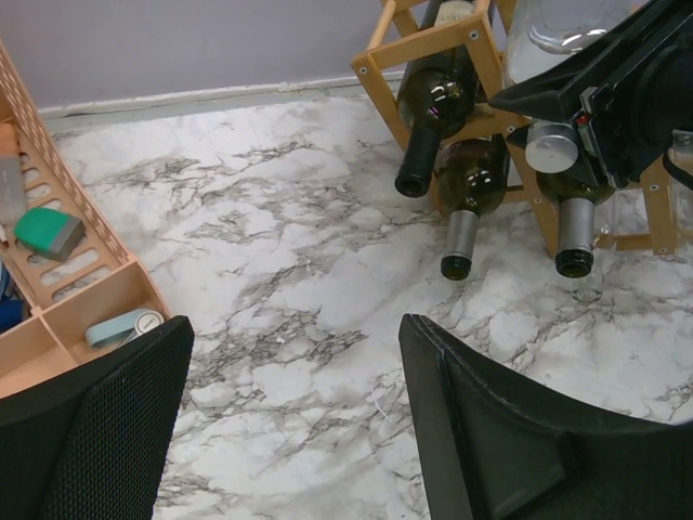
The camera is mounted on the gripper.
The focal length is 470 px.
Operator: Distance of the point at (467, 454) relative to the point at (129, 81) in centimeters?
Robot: 58.2 cm
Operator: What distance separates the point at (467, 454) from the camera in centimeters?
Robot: 8.9 cm
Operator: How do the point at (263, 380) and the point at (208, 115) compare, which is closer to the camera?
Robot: the point at (263, 380)
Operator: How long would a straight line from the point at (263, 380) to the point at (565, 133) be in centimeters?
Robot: 32.6 cm
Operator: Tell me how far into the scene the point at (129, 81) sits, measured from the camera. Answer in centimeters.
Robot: 53.6 cm
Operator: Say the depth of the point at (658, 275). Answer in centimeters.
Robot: 63.8 cm
